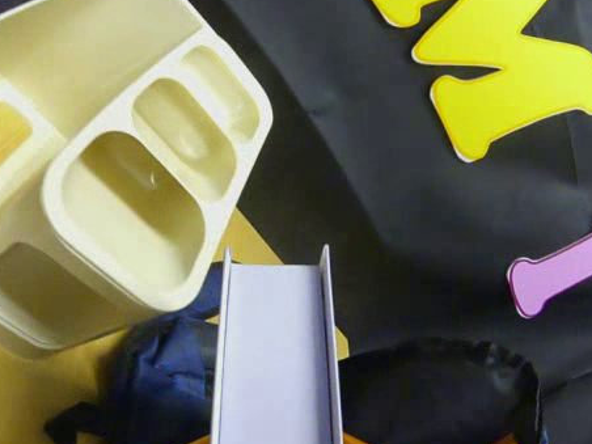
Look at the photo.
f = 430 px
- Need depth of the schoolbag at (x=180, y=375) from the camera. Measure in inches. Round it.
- 12in.
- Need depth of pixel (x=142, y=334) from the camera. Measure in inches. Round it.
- 12in.
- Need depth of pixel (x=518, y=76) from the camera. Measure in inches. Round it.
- 20in.
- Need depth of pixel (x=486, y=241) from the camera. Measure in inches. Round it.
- 26in.
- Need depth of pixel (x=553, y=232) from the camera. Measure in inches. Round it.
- 25in.
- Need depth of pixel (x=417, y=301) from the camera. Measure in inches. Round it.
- 29in.
